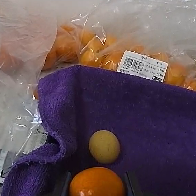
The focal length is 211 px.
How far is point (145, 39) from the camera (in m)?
0.26
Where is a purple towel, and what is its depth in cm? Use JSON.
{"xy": [185, 125], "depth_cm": 21.1}
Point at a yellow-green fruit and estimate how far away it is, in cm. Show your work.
Pixel: (104, 146)
Endpoints: (100, 130), (108, 164)
Span in pixels = √((108 − 100)² + (164 − 130)²) = 35 px
Actual span ≈ 2.6 cm
Distance from the camera = focal length × actual span / span in pixels = 211 × 2.6 / 35 = 15.7 cm
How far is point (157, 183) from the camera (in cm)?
15.8
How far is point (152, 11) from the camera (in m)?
0.25
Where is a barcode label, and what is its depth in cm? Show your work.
Pixel: (142, 66)
Endpoints: (120, 60), (166, 72)
Span in pixels = √((166 − 120)² + (72 − 60)²) = 48 px
Actual span ≈ 5.8 cm
Distance from the camera = focal length × actual span / span in pixels = 211 × 5.8 / 48 = 25.5 cm
